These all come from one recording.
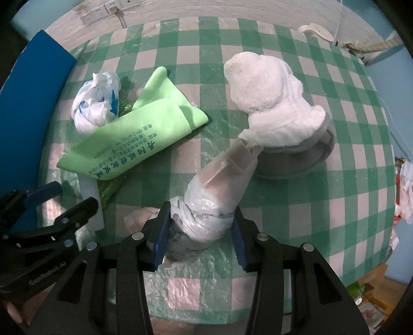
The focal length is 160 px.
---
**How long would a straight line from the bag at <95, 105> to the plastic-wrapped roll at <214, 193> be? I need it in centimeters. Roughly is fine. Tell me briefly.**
Close to 13 cm.

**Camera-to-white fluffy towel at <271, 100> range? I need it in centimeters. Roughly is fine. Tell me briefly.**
I'd estimate 10 cm.

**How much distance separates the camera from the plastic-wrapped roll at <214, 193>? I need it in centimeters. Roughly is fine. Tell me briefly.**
That's 10 cm.

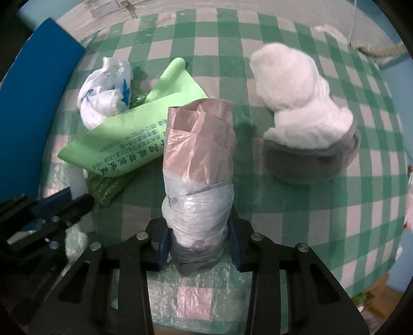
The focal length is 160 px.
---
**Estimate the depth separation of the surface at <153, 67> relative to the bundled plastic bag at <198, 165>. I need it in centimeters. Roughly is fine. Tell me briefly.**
Around 7 cm, I think.

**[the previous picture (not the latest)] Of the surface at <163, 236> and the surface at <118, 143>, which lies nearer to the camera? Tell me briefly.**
The surface at <163, 236> is closer to the camera.

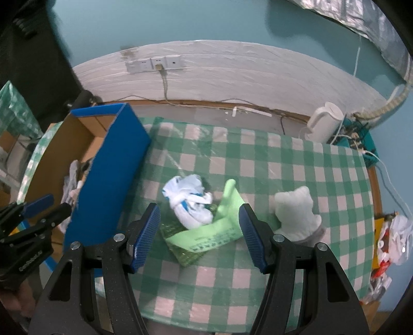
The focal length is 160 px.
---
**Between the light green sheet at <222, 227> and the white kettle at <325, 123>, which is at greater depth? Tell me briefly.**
The more distant is the white kettle.

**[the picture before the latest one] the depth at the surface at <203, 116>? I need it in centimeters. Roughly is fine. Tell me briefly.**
Its depth is about 8 cm.

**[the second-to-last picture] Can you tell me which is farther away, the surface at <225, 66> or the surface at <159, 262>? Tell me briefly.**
The farther one is the surface at <225, 66>.

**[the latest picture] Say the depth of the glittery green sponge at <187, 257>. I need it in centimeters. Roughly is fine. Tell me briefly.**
Roughly 23 cm.

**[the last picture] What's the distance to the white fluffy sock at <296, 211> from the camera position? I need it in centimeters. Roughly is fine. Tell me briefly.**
The depth is 20 cm.

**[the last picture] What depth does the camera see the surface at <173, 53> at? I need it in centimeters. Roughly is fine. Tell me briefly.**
Around 64 cm.

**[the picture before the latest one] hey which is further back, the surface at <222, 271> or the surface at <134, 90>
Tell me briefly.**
The farther one is the surface at <134, 90>.

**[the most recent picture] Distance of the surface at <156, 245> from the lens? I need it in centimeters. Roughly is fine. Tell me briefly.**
Maybe 24 cm.

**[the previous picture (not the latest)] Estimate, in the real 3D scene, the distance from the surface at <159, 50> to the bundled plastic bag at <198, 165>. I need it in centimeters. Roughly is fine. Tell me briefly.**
Straight line: 17 cm.

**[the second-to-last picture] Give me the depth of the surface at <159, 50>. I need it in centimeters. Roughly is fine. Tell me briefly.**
15 cm, roughly.

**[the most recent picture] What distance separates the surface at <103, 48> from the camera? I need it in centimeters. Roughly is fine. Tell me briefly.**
Its depth is about 59 cm.

